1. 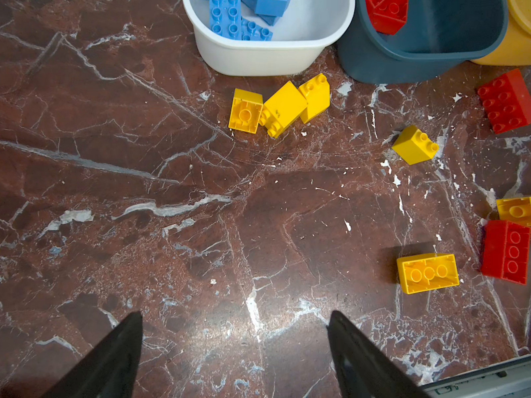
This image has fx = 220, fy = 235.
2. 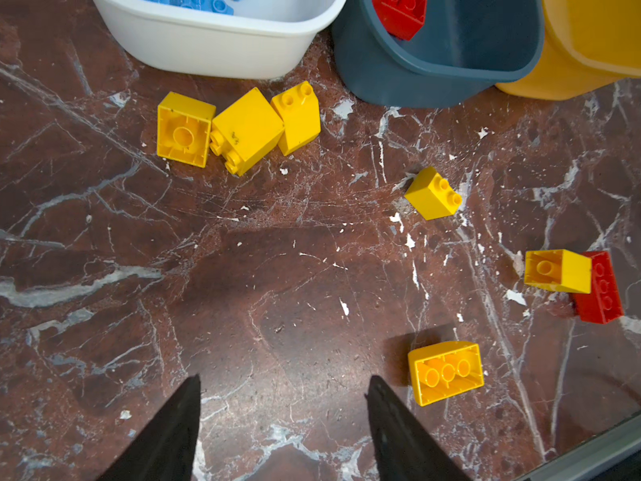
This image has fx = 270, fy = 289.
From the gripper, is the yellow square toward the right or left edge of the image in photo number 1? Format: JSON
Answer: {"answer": "right"}
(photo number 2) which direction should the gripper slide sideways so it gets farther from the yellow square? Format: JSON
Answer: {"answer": "right"}
